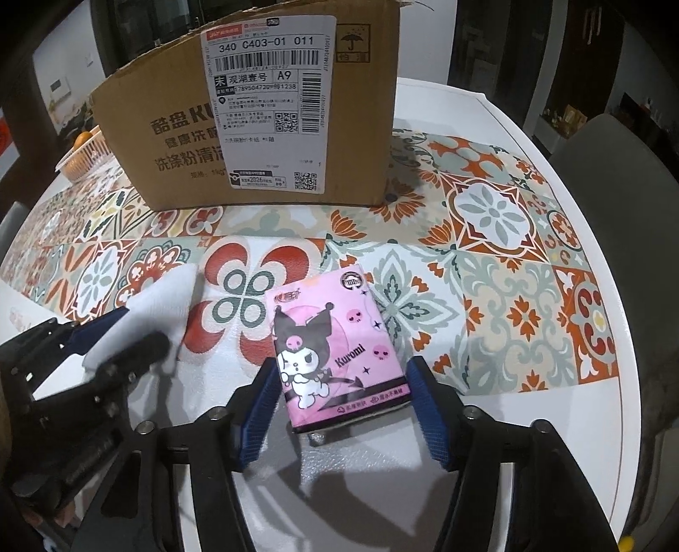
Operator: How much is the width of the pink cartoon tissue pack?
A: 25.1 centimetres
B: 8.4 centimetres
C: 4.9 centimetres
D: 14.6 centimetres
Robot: C: 4.9 centimetres
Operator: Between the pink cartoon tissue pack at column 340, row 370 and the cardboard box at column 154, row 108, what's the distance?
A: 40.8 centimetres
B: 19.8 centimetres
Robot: B: 19.8 centimetres
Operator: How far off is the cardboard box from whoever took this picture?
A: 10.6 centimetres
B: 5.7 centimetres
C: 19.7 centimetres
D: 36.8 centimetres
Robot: A: 10.6 centimetres
